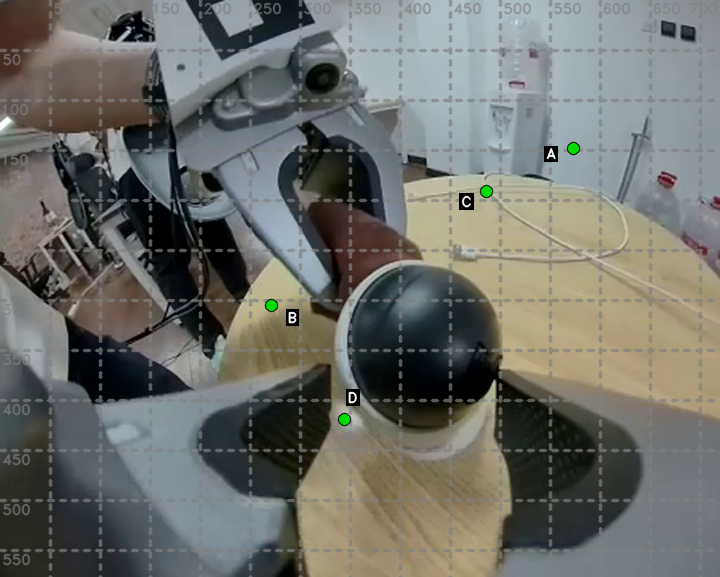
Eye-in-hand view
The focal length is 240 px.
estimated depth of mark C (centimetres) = 34.9
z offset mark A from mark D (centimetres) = 80.1
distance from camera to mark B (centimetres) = 27.3
